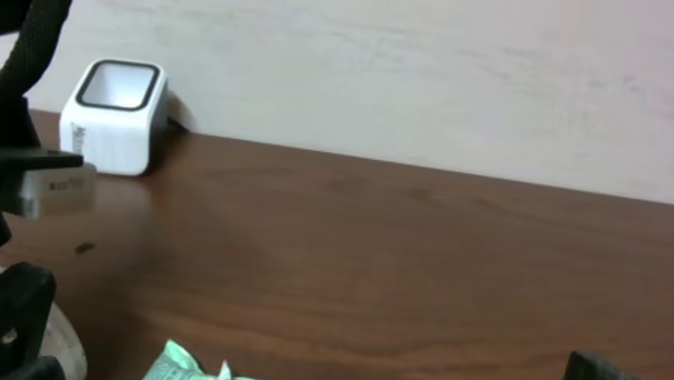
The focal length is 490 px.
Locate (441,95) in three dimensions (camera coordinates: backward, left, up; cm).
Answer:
(-58.2, -11.9, 10.8)

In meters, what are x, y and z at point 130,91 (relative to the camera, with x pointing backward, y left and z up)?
(-0.505, 0.216, 0.103)

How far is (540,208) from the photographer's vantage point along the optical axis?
567 millimetres

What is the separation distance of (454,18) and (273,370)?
1.373 ft

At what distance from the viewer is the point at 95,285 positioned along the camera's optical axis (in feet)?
1.116

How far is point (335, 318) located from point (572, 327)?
187mm

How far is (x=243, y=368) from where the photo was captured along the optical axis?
0.295 meters

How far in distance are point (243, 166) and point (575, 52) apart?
0.384 meters

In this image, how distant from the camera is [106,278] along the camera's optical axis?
13.72 inches

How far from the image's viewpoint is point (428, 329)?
14.02 inches

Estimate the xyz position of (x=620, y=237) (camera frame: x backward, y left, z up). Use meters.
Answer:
(-0.533, -0.299, -0.051)

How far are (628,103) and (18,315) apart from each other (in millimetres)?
621

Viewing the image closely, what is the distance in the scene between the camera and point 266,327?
331 millimetres

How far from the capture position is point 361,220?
0.481m

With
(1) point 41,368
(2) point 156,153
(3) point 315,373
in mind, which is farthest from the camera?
(2) point 156,153

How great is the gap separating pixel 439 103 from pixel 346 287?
29.0 centimetres

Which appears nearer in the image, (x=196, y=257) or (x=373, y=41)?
(x=196, y=257)

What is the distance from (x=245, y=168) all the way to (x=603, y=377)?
488mm

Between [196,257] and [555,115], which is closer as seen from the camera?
[196,257]

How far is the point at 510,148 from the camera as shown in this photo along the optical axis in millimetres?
607

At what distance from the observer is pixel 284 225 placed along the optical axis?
0.451m

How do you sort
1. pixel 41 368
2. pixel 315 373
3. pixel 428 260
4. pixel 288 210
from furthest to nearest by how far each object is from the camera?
pixel 288 210
pixel 428 260
pixel 315 373
pixel 41 368

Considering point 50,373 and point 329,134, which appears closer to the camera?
point 50,373
